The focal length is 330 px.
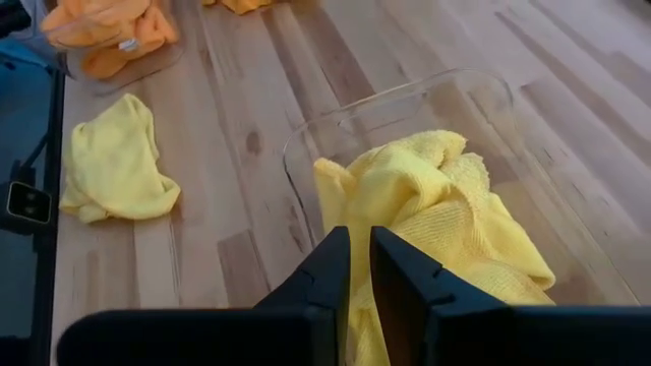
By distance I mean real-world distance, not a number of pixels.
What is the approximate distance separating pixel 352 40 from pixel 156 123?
280mm

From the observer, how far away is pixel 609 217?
0.922ft

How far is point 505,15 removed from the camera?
40.1 cm

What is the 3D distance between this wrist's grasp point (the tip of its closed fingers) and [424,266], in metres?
0.036

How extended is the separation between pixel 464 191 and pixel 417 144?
52mm

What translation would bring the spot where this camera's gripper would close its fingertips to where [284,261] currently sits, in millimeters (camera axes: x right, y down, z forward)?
(-56, 57, 208)

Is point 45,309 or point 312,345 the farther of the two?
point 45,309

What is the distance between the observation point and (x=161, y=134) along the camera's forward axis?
41.9cm

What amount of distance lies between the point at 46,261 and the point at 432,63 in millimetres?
495

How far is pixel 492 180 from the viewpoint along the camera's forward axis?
31.5 centimetres

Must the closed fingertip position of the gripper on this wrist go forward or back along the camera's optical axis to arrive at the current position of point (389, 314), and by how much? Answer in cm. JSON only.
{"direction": "back", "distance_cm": 2.6}

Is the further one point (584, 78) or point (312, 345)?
point (584, 78)

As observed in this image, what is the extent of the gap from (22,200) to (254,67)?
30.6 cm

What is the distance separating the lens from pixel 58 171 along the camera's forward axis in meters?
0.420

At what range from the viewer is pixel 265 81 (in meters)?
0.426

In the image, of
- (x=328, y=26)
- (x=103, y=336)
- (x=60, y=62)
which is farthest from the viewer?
(x=60, y=62)

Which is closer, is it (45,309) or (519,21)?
(45,309)

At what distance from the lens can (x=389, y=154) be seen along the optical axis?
220 millimetres

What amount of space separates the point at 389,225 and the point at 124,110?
370mm

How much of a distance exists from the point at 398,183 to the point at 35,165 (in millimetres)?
465

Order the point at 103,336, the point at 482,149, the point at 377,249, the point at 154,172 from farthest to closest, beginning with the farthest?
the point at 154,172
the point at 482,149
the point at 377,249
the point at 103,336

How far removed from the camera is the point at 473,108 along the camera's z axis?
35.3cm

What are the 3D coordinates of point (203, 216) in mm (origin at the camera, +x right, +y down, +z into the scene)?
(-137, 35, 355)

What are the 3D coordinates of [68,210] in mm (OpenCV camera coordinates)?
(-306, 32, 380)

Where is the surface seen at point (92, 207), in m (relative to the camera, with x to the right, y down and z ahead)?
(-0.264, 0.027, 0.360)

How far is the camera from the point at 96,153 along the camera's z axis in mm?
376

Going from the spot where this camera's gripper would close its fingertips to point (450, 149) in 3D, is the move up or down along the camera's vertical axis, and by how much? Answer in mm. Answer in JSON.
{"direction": "up", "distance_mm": 43}
